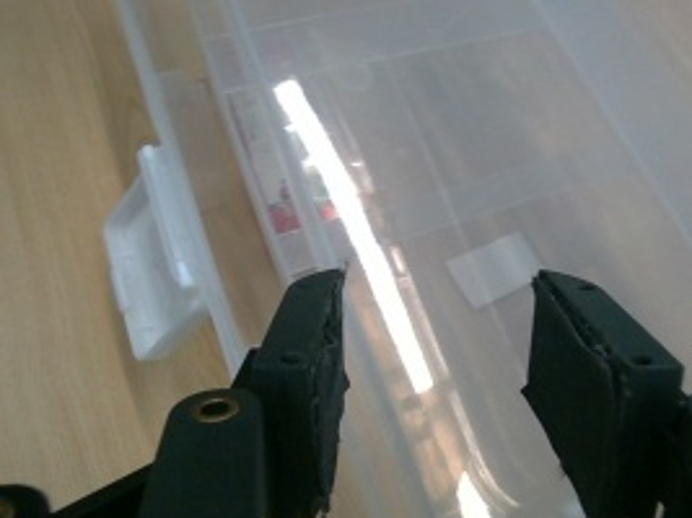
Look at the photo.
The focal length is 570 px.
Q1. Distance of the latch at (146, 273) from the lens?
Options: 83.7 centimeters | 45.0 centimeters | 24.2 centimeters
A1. 24.2 centimeters

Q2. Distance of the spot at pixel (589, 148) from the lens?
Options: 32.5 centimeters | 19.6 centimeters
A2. 32.5 centimeters

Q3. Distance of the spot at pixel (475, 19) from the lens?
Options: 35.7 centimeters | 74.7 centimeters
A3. 35.7 centimeters

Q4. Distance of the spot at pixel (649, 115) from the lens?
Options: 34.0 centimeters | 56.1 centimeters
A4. 34.0 centimeters

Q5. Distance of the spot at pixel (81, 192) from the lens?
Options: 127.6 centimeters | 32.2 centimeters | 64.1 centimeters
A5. 32.2 centimeters

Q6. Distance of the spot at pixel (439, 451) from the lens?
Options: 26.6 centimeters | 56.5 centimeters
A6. 26.6 centimeters

